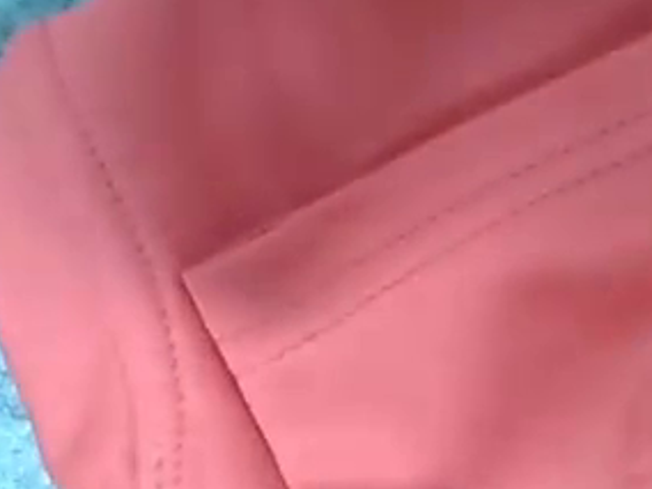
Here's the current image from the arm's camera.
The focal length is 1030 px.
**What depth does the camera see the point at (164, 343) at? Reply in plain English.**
I'd estimate 15.1 centimetres.

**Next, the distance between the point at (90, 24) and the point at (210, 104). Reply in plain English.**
Roughly 2.0 centimetres.

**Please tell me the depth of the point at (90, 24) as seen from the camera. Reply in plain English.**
Maybe 15.2 centimetres.

